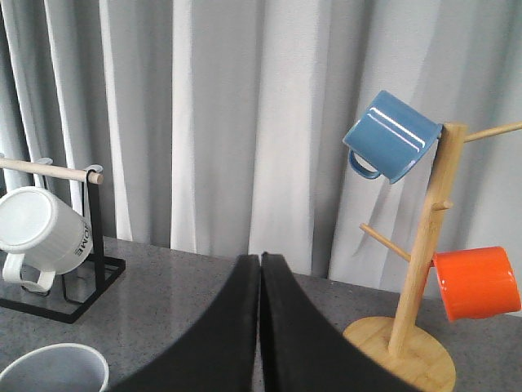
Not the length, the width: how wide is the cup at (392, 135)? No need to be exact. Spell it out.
six centimetres
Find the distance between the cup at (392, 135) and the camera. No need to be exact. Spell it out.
thirty-seven centimetres
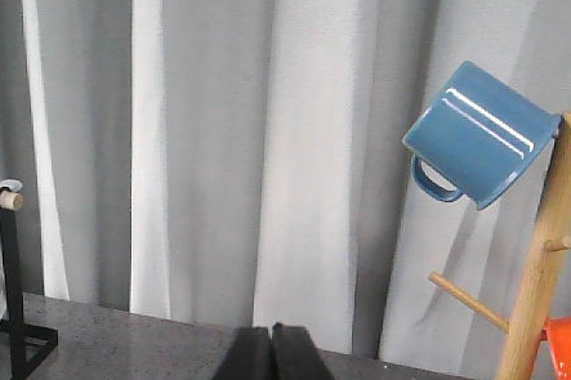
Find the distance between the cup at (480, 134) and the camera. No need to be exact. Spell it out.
thirty-seven centimetres
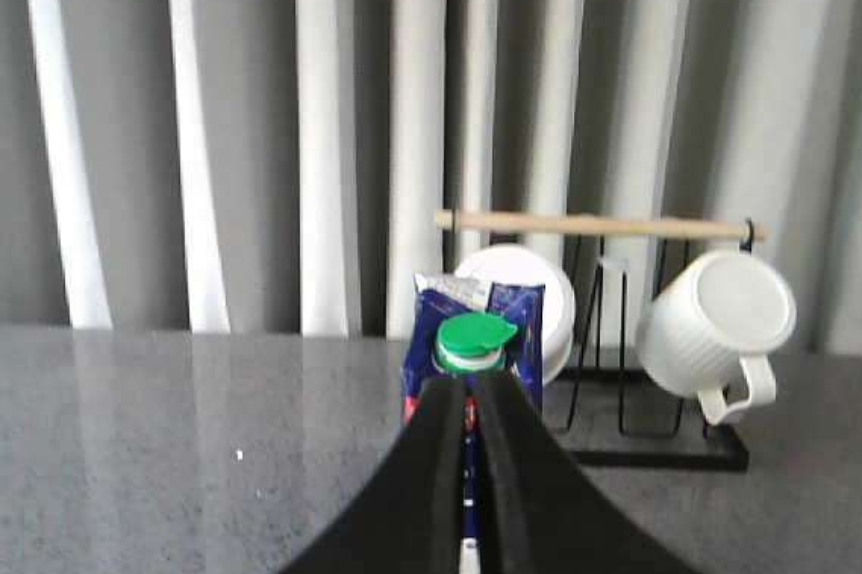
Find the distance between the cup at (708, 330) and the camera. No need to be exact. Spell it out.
forty-eight centimetres
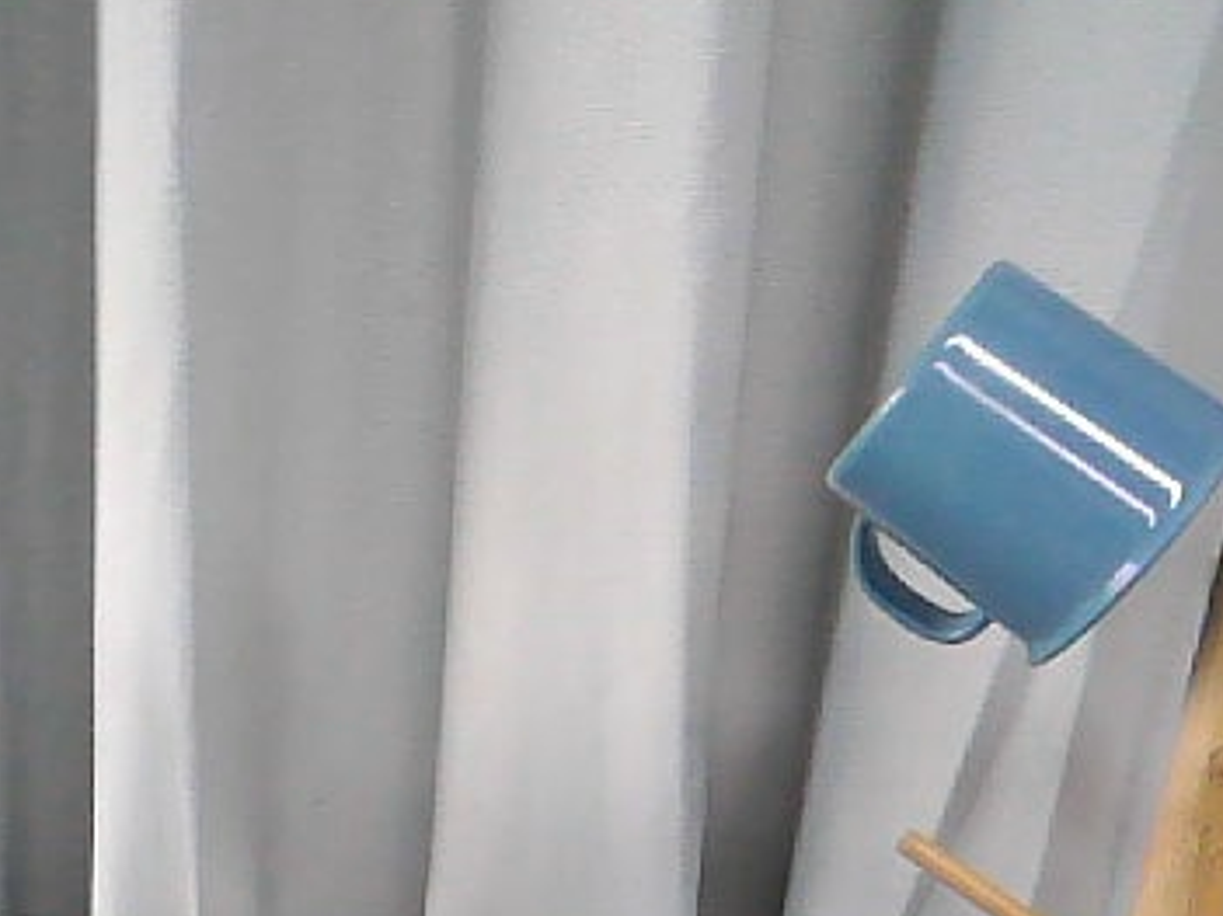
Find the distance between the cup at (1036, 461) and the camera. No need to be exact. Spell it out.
thirty-seven centimetres
